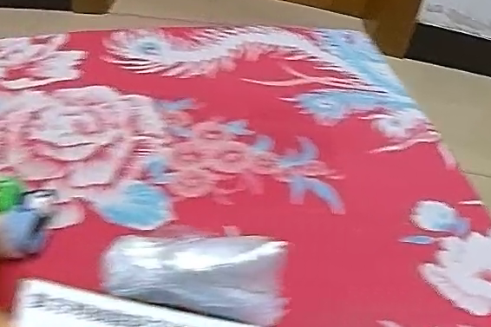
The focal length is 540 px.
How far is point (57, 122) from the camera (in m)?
0.274
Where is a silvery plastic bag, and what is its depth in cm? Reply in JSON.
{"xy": [230, 275], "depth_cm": 20.1}
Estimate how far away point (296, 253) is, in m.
0.248
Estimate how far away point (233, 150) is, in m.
0.288
